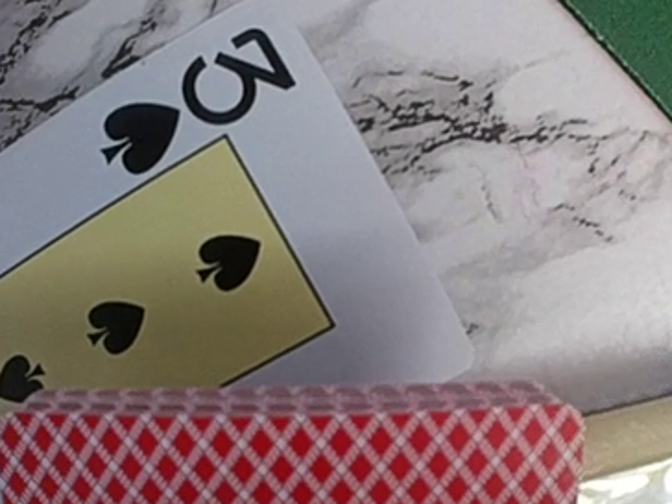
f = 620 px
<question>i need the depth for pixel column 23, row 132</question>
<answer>It's 3 inches away.</answer>
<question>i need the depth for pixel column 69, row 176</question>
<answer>It's 3 inches away.</answer>
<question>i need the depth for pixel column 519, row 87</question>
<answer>It's 3 inches away.</answer>
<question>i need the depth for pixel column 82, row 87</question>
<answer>It's 3 inches away.</answer>
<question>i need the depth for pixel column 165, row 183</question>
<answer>It's 3 inches away.</answer>
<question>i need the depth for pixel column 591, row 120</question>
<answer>It's 3 inches away.</answer>
